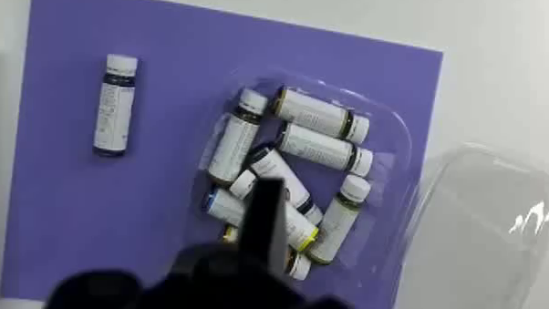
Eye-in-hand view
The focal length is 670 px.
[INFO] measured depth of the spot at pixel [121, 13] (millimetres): 528
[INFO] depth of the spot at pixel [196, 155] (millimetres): 554
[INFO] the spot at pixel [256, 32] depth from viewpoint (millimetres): 534
